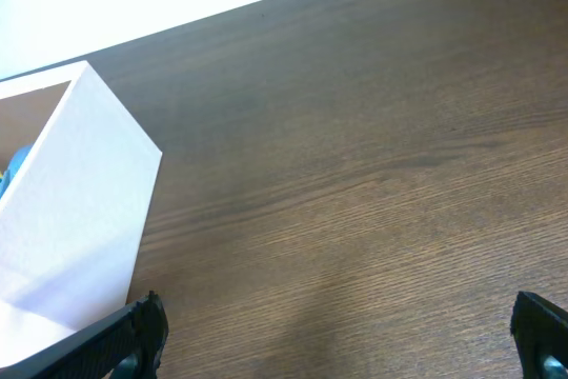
Input: The box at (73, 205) is to the right of the end effector, true?
Output: no
Input: Robot, how far forward along the gripper's pointing direction is the box from your fingertips? Roughly is fine.
Output: around 12 cm
